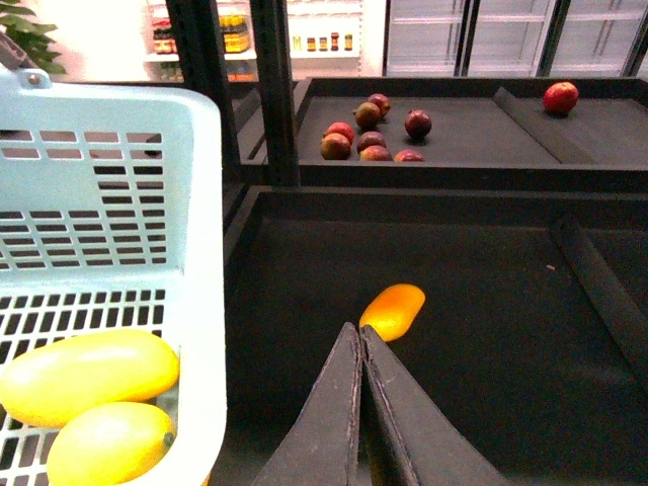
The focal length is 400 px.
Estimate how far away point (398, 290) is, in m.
0.649
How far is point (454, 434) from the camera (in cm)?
6.5
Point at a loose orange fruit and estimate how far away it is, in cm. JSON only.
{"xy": [394, 311], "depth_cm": 60.8}
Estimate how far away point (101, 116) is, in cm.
29.0
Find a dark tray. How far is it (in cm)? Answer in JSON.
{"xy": [486, 305], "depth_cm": 64.1}
